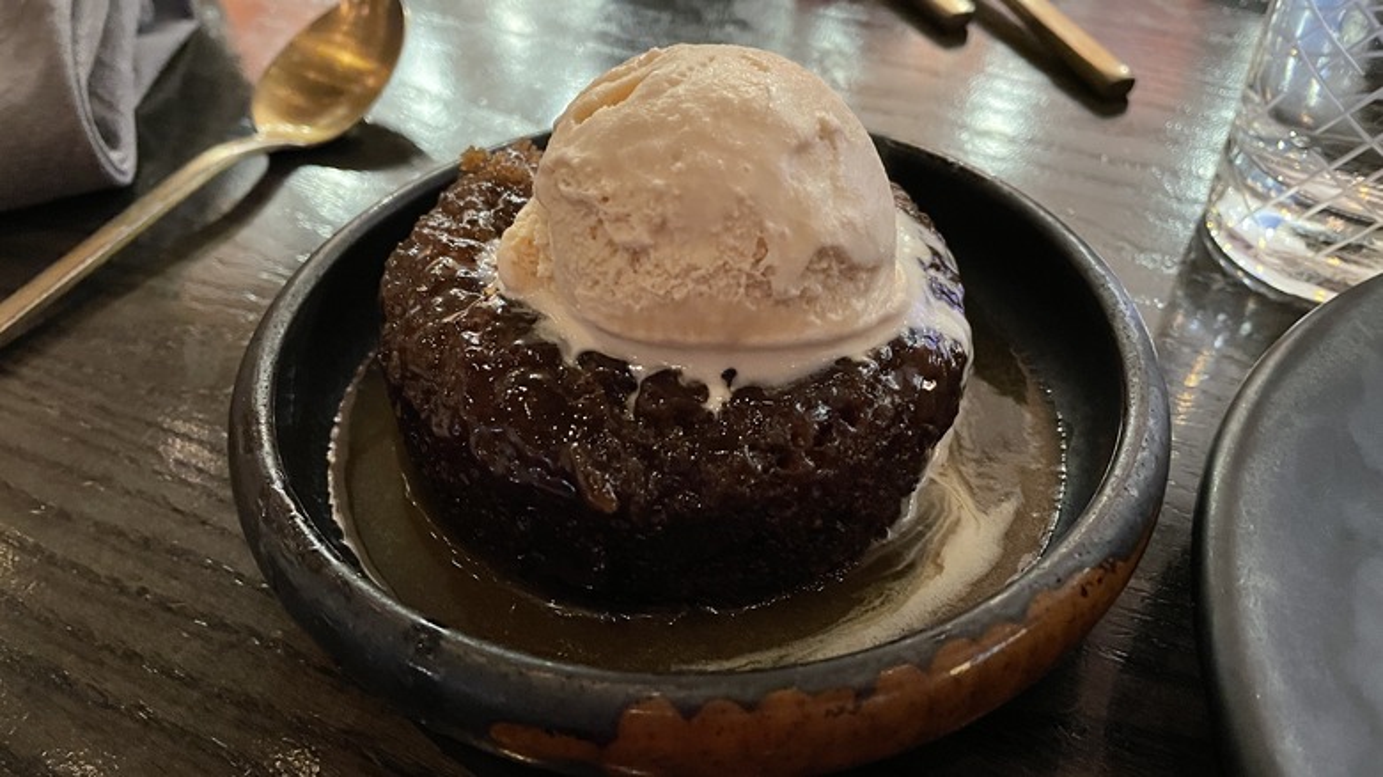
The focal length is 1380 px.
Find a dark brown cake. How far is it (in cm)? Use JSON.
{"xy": [633, 442], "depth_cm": 21.3}
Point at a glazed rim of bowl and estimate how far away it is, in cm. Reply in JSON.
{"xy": [699, 698], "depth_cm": 17.6}
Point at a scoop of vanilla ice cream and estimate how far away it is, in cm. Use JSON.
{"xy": [710, 208], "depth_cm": 21.4}
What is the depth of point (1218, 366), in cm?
28.0
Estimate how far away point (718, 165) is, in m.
0.214
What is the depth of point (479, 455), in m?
0.217
